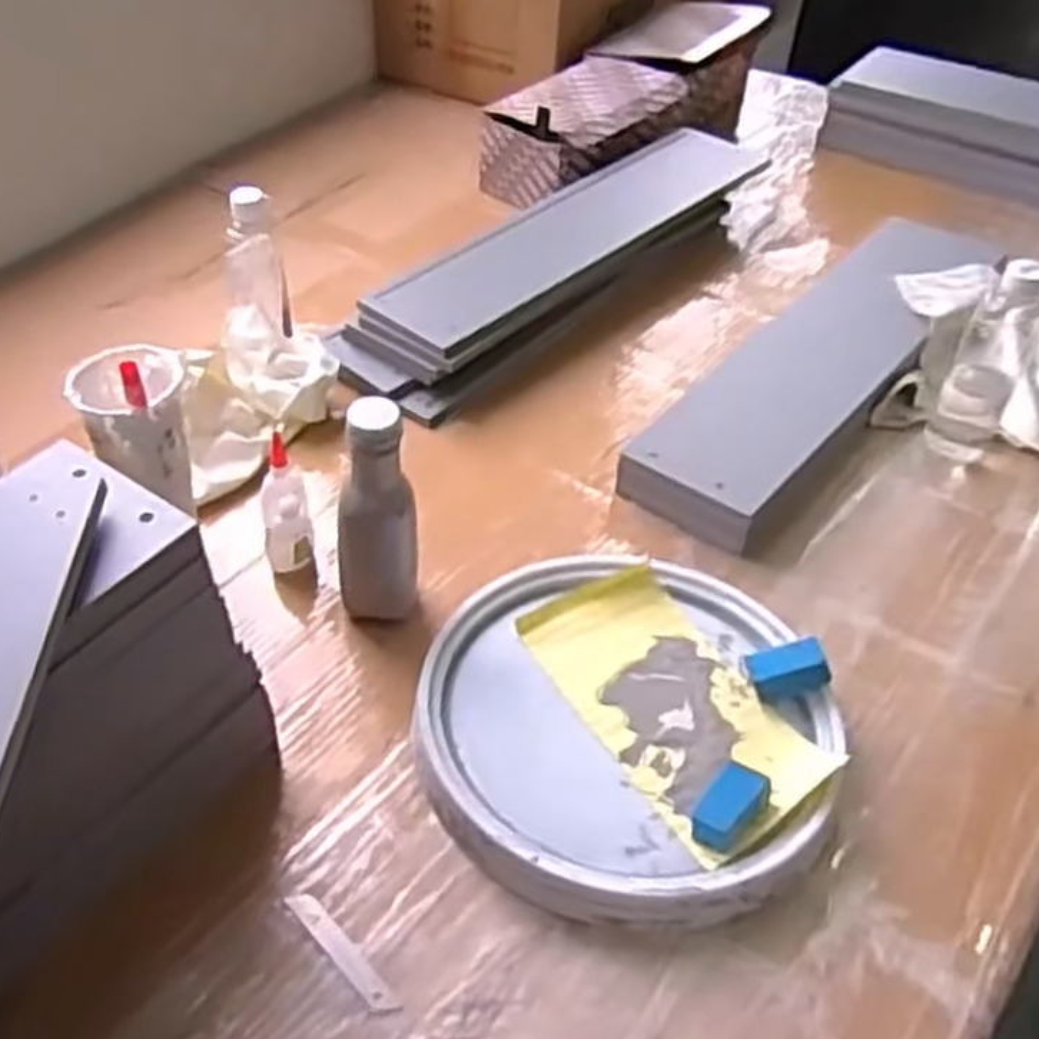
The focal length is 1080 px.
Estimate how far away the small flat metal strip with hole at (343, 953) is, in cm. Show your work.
Edge pixels: (293, 893), (391, 1013)
True size: about 9.9 cm
Size in the image = sqrt((391 - 293)^2 + (1013 - 893)^2) = 155 px
Depth = focal length * true size / size in the image = 1080 * 9.9 / 155 = 69.0 cm
